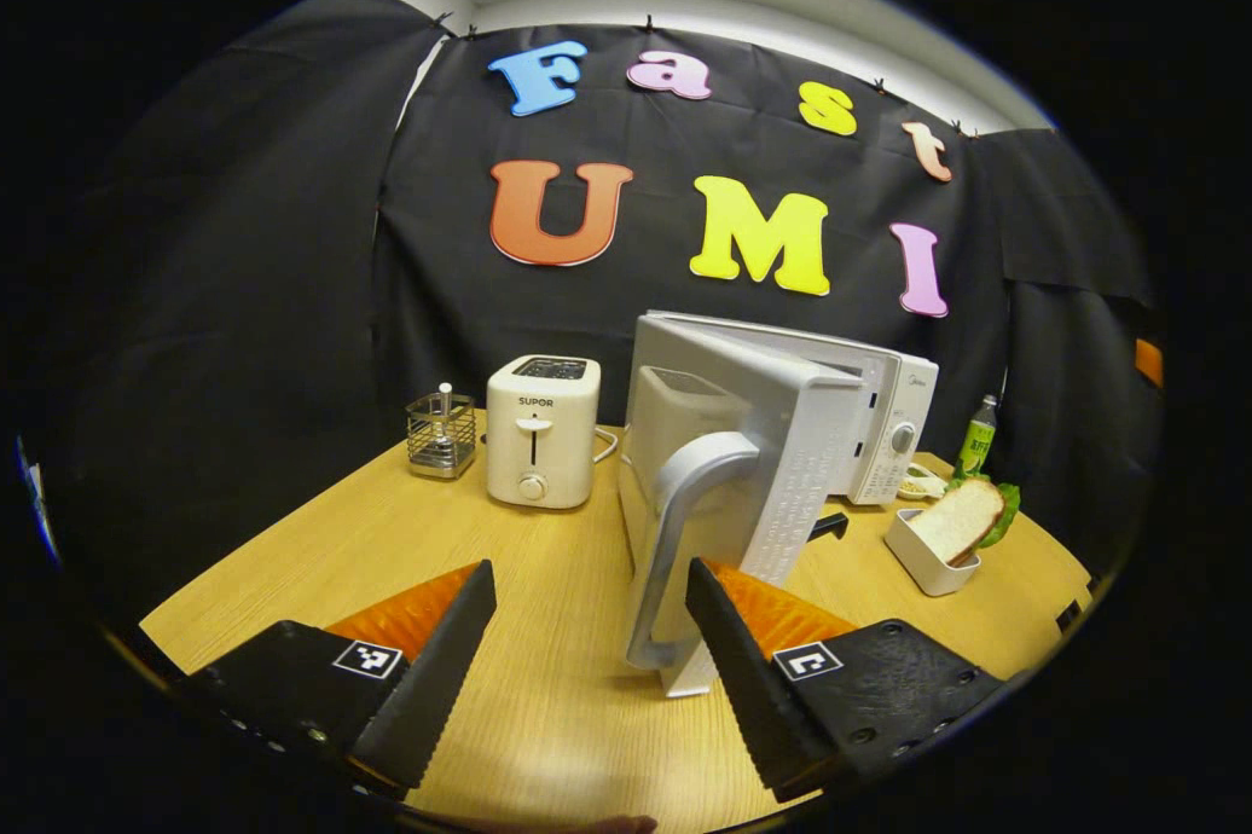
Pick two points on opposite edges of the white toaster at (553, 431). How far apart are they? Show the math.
Physical size ≈ 11.1 cm
Edges: (487, 427), (594, 435)
Size in the image = √((594 − 487)² + (435 − 427)²) = 107 px
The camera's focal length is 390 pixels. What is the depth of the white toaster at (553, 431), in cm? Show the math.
Depth = focal length × physical size ÷ size in the image = 390 × 11.1 ÷ 107 = 40.5 cm
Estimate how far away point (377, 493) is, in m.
0.39
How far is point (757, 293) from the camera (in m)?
0.78
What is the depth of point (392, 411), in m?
0.78
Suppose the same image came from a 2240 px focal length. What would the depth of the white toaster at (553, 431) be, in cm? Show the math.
Depth = focal length × physical size ÷ size in the image = 2240 × 11.1 ÷ 107 = 232.4 cm
